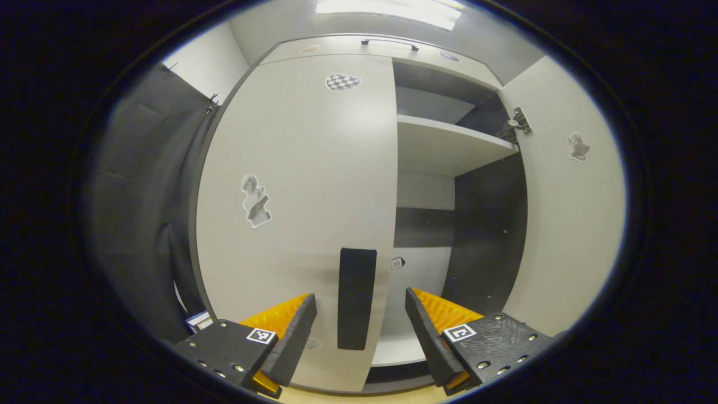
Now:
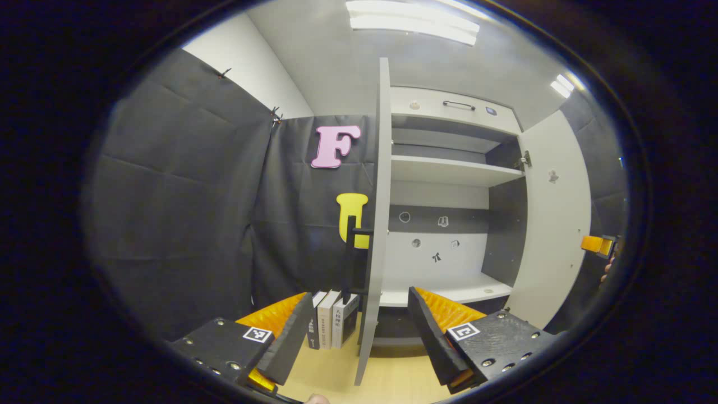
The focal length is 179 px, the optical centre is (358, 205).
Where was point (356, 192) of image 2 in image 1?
hidden
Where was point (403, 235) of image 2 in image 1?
hidden
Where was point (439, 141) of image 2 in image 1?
hidden
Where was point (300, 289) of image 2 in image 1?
hidden
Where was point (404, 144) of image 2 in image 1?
hidden
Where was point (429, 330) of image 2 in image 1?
on the gripper
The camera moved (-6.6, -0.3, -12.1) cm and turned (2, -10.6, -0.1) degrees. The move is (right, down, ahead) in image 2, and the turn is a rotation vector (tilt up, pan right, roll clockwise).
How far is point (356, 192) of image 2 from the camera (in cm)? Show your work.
In image 1: hidden, so can't triangulate
Depth: about 92.7 cm
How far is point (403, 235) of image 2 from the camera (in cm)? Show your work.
In image 1: hidden, so can't triangulate
Depth: about 66.8 cm
